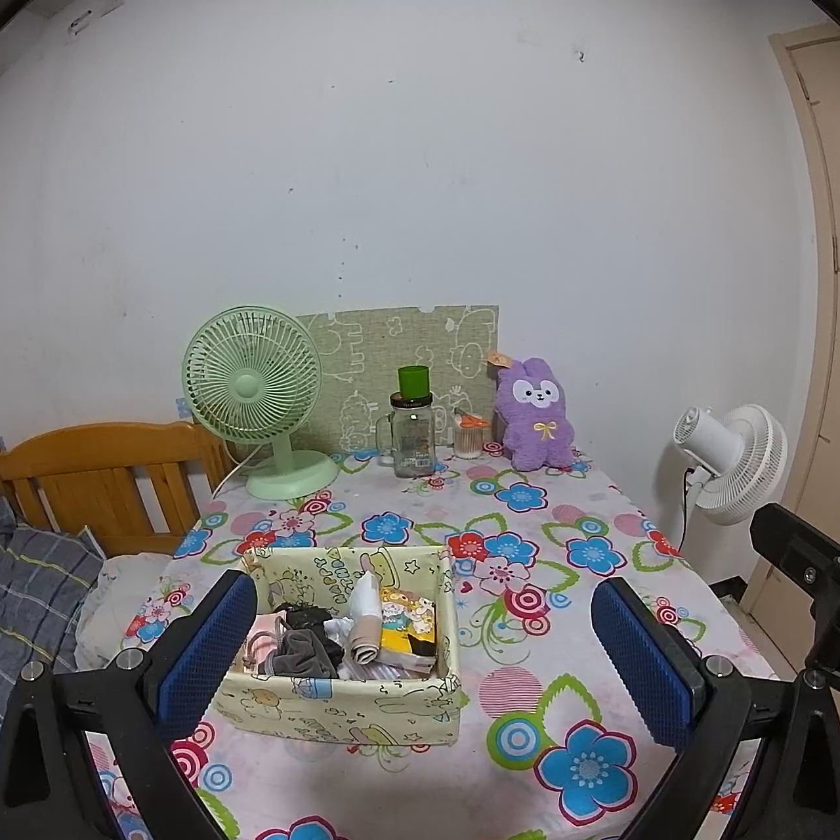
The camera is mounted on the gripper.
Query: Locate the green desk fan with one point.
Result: (260, 401)
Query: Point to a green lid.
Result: (414, 382)
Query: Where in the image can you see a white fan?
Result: (733, 460)
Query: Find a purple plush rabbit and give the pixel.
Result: (534, 415)
